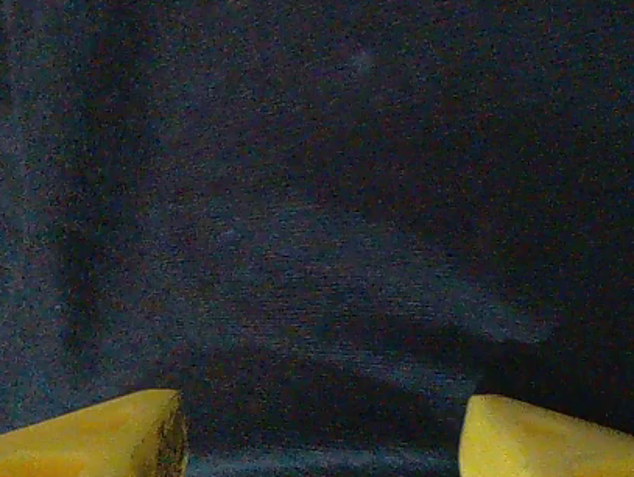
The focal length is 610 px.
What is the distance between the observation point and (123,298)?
135 millimetres

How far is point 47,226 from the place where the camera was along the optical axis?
0.470ft

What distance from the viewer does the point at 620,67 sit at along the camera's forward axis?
6.8 centimetres

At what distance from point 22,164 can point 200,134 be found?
0.060 m

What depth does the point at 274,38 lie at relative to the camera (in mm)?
93

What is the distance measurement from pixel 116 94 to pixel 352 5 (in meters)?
0.055

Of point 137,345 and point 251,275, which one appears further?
point 137,345

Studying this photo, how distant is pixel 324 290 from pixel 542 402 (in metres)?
0.037

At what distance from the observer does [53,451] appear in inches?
2.88

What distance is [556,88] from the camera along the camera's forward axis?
72 mm

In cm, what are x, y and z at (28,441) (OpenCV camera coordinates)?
(-3.5, 2.4, 7.5)

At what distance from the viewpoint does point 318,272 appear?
101 mm

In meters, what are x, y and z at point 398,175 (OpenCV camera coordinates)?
(0.012, -0.009, 0.087)

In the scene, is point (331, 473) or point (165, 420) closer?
point (165, 420)

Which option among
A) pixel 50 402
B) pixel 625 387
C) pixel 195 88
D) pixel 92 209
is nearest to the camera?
pixel 625 387

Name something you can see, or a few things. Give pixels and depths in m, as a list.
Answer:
- cloth (338, 296): 0.100 m

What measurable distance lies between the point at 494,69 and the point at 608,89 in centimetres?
1.4

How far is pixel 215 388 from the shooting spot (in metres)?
0.126
